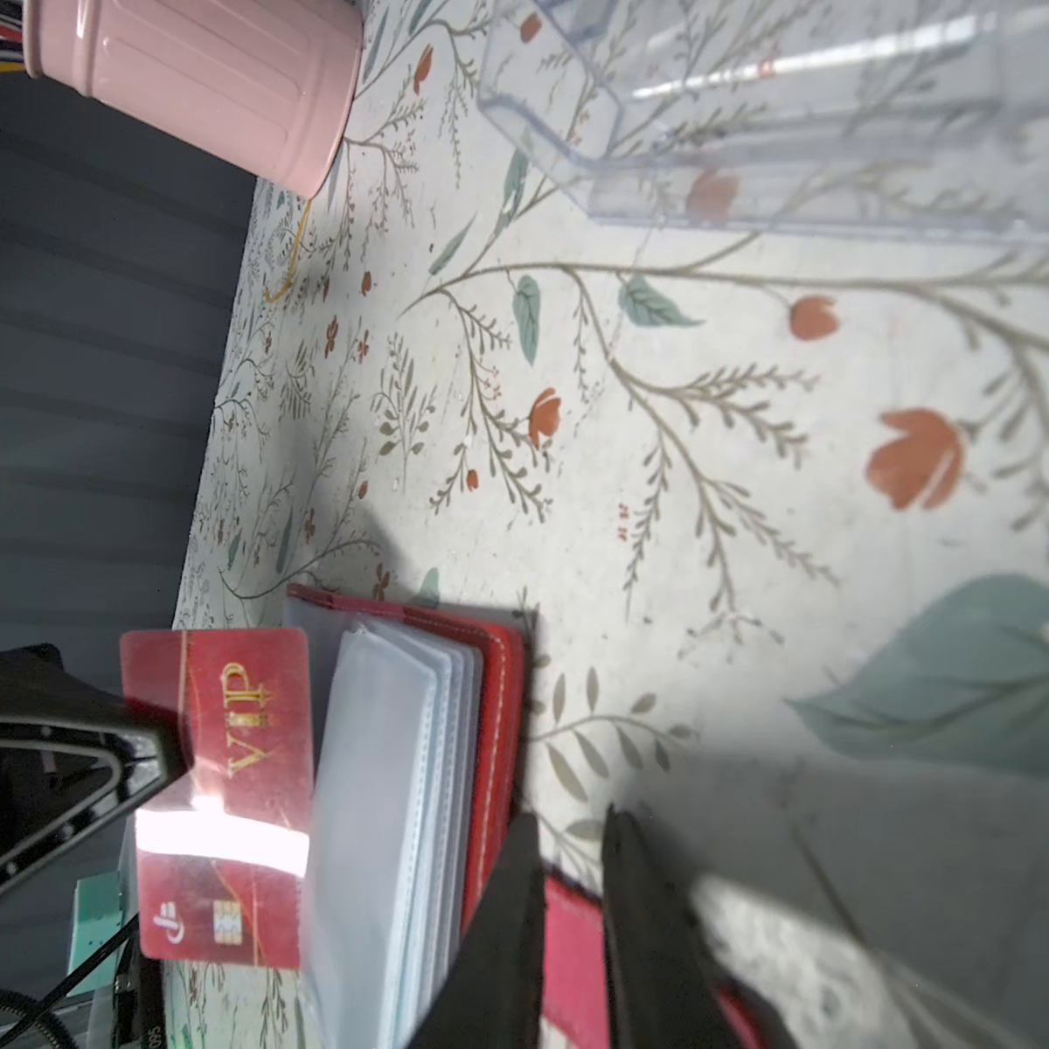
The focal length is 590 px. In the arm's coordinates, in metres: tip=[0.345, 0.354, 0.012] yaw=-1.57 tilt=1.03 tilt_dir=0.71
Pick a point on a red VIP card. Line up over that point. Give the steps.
Red VIP card: pixel (226, 824)
Spot straight below the gripper: (611, 843)
Offset right in the picture ≈ -0.106 m
Offset up in the picture ≈ -0.010 m, after correcting for the viewing angle (in raw pixels, the point is above the landing spot)
Picture right, in the arm's axes = (cos(yaw), sin(yaw)) = (cos(-1.57), sin(-1.57)) = (0.001, -1.000)
Picture up, in the arm's axes = (-sin(yaw), cos(yaw)) = (1.000, 0.001)
Move = offset right × picture right + offset up × picture up = -0.106 × (0.001, -1.000) + (-0.010) × (1.000, 0.001) = (-0.010, 0.106) m
Goal = tip + move = (0.345, 0.354) + (-0.010, 0.106) = (0.335, 0.460) m
Distance to move = √((-0.010)² + 0.106²) = 0.106 m
Lined up before moving (within 0.02 m)? 0.106 ≥ 0.02, so no
